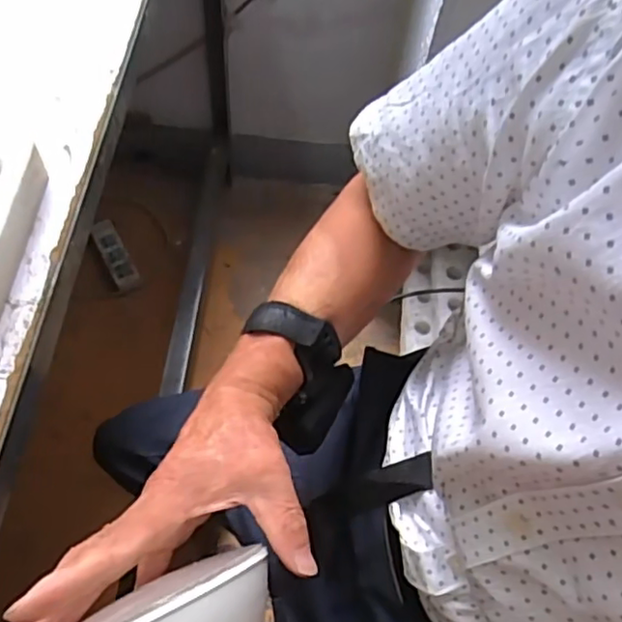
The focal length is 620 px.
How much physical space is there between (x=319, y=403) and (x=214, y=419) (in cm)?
10.1

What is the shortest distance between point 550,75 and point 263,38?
1036 millimetres

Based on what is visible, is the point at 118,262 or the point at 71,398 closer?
the point at 71,398

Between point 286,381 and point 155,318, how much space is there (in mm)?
974

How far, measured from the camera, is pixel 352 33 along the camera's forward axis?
3.893ft

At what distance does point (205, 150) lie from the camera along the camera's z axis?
1513 mm

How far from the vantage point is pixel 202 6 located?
1.167m

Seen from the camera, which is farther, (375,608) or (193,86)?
(193,86)

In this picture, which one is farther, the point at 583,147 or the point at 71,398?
the point at 71,398

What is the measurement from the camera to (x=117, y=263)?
1.379 metres

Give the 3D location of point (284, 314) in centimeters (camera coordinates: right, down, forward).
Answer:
(-1.7, 0.2, 38.9)

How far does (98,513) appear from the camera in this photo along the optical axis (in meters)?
1.190

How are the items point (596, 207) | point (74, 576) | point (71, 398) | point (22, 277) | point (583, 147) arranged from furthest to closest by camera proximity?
point (71, 398)
point (22, 277)
point (74, 576)
point (583, 147)
point (596, 207)

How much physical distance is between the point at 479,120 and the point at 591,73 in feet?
0.230

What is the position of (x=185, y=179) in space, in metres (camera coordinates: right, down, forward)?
(-0.310, -0.327, 1.537)

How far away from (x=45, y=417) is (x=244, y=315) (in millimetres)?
450

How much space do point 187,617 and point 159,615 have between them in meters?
0.013

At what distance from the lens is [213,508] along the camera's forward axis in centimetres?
31.3

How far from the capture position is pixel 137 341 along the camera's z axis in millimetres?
1248

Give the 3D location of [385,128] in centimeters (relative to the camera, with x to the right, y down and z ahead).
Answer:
(4.6, -11.2, 38.1)

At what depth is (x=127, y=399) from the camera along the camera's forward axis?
48.13 inches

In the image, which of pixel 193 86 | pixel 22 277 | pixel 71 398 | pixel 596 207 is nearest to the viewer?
pixel 596 207

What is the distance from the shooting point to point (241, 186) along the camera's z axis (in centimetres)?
156.1
